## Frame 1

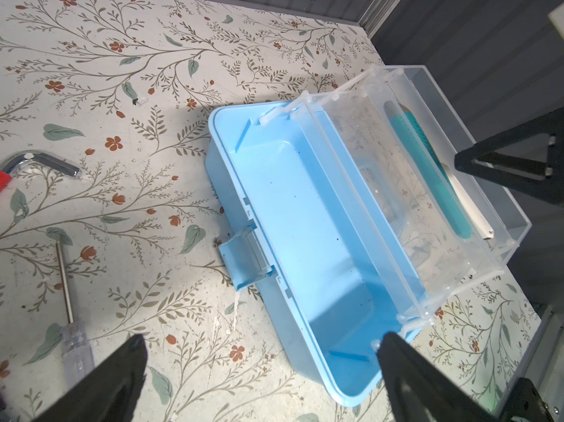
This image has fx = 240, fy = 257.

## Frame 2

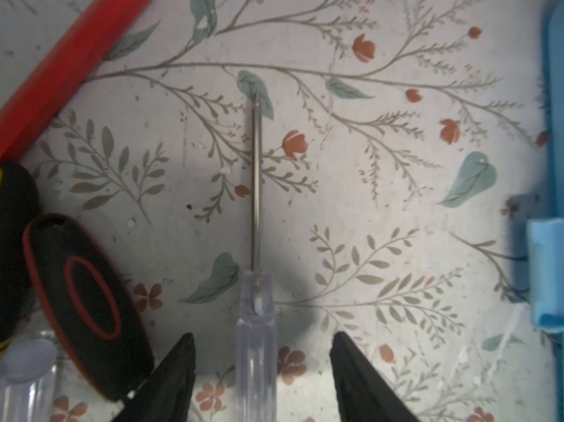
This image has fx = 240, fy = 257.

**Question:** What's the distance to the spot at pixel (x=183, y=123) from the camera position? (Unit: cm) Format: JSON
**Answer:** {"result_cm": 9.8}

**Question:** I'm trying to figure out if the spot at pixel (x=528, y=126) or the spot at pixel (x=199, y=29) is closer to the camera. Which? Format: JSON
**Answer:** {"result": "spot at pixel (x=199, y=29)"}

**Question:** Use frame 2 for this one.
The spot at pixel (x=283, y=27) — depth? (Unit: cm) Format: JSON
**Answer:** {"result_cm": 10.5}

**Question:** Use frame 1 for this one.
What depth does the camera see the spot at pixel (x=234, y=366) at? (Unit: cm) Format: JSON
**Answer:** {"result_cm": 22.0}

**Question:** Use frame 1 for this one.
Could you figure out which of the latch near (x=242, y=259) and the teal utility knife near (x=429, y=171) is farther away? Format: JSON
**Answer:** {"result": "teal utility knife"}

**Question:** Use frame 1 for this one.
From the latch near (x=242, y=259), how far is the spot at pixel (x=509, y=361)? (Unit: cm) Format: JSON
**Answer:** {"result_cm": 47.0}

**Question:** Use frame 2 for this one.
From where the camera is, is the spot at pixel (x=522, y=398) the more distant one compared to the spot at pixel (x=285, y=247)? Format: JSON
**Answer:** {"result": true}

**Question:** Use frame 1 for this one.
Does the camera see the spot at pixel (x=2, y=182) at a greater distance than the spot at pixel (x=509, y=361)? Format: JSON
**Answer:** {"result": false}

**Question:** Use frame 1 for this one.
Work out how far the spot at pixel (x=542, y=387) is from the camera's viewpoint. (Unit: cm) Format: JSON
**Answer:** {"result_cm": 41.5}

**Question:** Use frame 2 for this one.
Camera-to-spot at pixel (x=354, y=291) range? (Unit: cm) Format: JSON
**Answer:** {"result_cm": 11.4}

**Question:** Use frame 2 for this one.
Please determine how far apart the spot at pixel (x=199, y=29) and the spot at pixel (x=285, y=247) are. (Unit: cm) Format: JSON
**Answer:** {"result_cm": 9.5}

